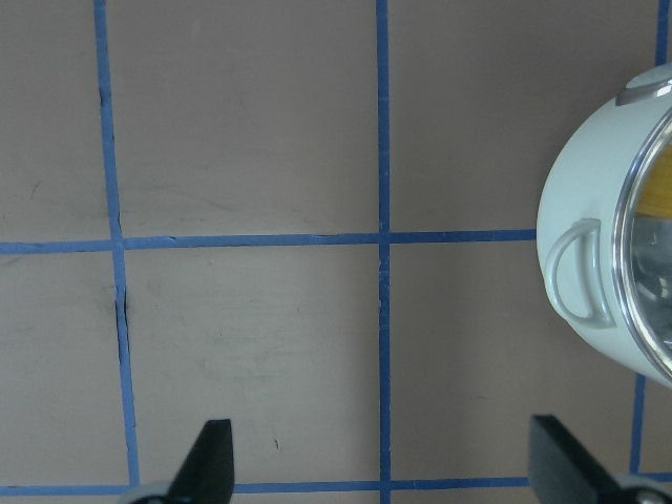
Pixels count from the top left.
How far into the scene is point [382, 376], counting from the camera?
Roughly 45.1 centimeters.
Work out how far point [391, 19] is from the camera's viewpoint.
Roughly 41.2 centimeters.
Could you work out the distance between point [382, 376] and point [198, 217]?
Roughly 22.1 centimeters.
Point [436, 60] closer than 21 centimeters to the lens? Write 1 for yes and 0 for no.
0
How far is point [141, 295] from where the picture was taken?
Roughly 44.1 centimeters.
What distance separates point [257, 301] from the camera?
Roughly 44.2 centimeters.
